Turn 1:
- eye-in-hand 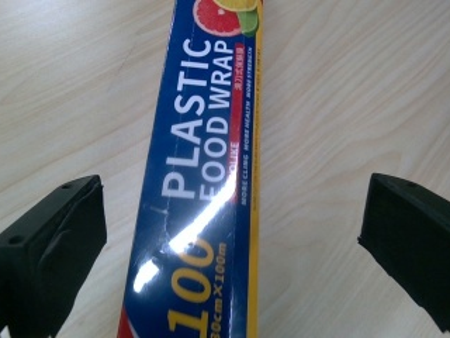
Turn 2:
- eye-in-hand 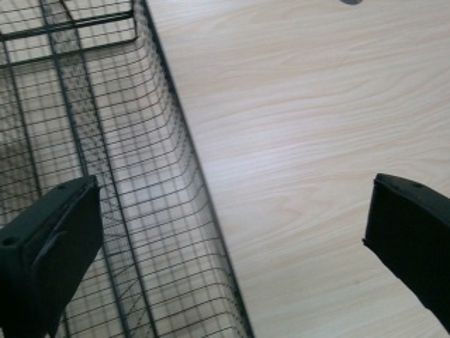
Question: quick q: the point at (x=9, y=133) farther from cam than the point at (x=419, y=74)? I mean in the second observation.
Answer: Nope.

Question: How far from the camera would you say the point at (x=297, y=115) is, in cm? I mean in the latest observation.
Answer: ~37.4 centimetres.

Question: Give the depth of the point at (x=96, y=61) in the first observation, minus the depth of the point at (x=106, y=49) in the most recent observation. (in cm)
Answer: -15.0 centimetres.

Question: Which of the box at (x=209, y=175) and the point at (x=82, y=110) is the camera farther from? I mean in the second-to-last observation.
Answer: The point at (x=82, y=110).

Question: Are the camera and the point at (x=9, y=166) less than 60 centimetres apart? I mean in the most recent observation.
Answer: Yep.

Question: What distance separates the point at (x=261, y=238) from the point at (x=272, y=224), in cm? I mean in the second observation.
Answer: ~2.0 centimetres.

